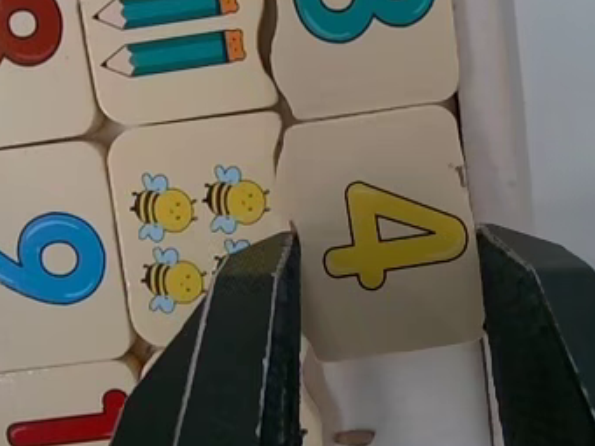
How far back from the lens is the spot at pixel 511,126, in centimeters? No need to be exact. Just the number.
11
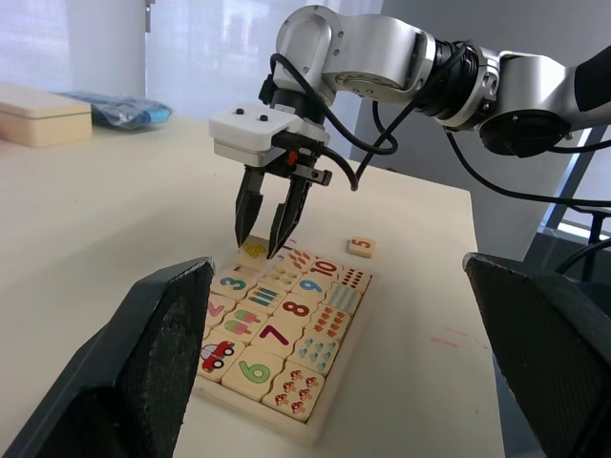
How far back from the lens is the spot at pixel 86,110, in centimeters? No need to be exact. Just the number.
61
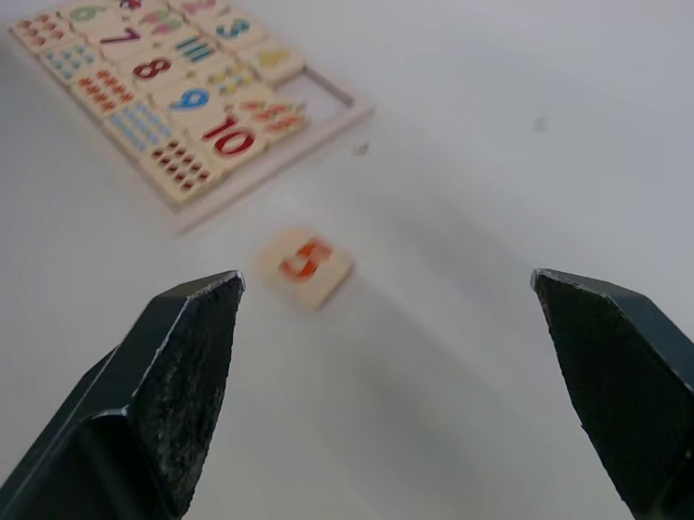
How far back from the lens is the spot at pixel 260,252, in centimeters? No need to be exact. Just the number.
19
